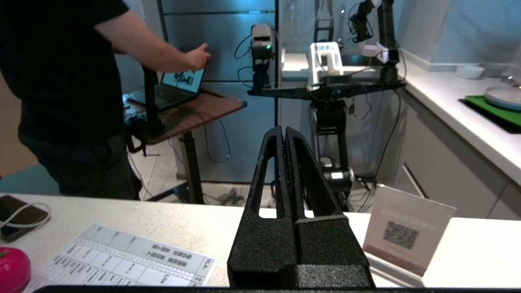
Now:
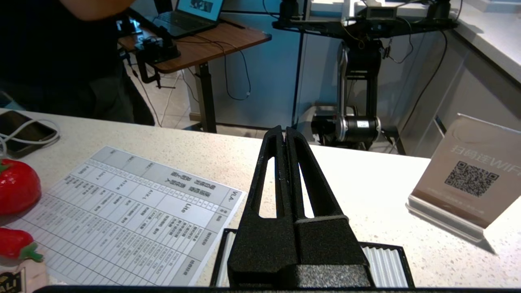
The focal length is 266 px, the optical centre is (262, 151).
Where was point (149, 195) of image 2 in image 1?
[132, 269]
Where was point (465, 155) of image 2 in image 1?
[391, 216]
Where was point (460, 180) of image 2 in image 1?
[393, 236]
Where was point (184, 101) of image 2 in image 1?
[171, 161]
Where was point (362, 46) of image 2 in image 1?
[328, 106]
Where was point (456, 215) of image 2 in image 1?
[399, 266]
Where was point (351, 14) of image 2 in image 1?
[314, 81]
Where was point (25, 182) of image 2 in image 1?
[18, 267]
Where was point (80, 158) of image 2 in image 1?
[69, 237]
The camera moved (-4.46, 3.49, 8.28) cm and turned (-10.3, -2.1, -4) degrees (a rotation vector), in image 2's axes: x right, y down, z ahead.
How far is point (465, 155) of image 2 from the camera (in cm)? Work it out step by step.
Match in image 1: (391, 216)
Lens distortion: small
Corrected for the turn = (391, 216) rotated by (10.3, 2.1, 4) degrees = (396, 177)
Parallax in x = 396 − 465 = -69 px
Pixels from centre = 396 − 262 = 134 px
Depth = (focal length × move right − pixels from centre × move ahead) ÷ parallax = (266 × (-4.46) − 134 × 8.28) ÷ (-69) = (-1186.36 − 1109.52) ÷ (-69) = -2295.88 ÷ (-69) = 33.3 cm
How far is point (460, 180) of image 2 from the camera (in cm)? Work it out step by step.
Match in image 1: (393, 236)
Lens distortion: small
Corrected for the turn = (393, 236) rotated by (10.3, 2.1, 4) degrees = (395, 196)
Parallax in x = 395 − 460 = -65 px
Pixels from centre = 395 − 262 = 133 px
Depth = (focal length × move right − pixels from centre × move ahead) ÷ parallax = (266 × (-4.46) − 133 × 8.28) ÷ (-65) = (-1186.36 − 1101.24) ÷ (-65) = -2287.6 ÷ (-65) = 35.2 cm
